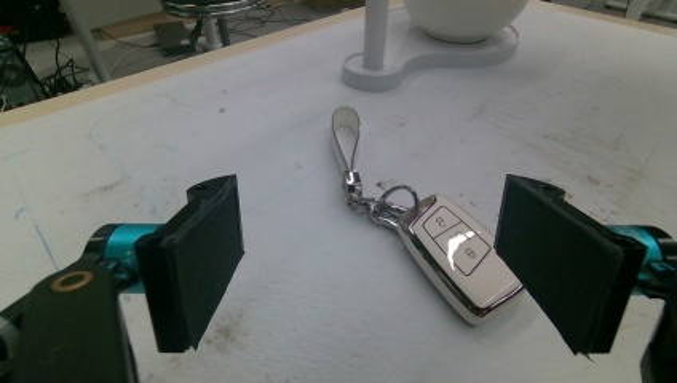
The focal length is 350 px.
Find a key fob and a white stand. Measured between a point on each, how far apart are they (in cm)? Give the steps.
Key fob: pixel (449, 243), depth ≈ 16.9 cm
White stand: pixel (377, 67), depth ≈ 32.3 cm
Difference in the image plane ≈ 14.2 cm
Depth difference = 32.3 − 16.9 = 15.4 cm
Total distance = √(difference in the image plane² + depth difference²) = √(14.2² + 15.4²) = 20.9 cm
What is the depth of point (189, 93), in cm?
31.1
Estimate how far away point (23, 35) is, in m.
1.92
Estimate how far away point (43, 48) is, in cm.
185.2
